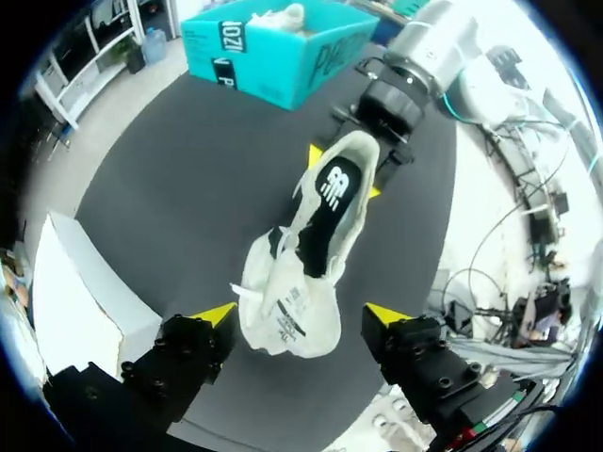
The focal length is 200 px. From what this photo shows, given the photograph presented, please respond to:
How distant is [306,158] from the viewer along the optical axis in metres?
0.31

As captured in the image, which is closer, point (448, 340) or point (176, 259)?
point (176, 259)

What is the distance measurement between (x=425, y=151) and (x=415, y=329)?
453 mm

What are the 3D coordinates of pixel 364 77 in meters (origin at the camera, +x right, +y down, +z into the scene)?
(0.161, -0.399, 0.387)

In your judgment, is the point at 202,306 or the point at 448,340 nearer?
the point at 202,306

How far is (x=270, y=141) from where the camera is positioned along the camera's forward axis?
11.86 inches

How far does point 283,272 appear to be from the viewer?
185 millimetres

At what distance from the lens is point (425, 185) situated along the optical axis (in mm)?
354

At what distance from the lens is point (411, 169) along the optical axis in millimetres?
353

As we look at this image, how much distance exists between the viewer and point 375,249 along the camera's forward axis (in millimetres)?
304

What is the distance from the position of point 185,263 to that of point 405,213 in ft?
1.23

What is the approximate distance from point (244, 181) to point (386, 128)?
0.21 meters

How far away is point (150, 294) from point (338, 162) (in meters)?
0.34

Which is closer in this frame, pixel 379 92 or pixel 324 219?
pixel 379 92

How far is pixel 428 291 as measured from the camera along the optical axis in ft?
1.03

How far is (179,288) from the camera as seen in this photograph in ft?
0.78

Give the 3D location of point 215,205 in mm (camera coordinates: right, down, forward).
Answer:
(-126, -36, 268)

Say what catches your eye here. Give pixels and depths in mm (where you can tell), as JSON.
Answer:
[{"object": "tongue", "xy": [286, 314]}, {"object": "dark insole", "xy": [330, 202], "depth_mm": 259}]
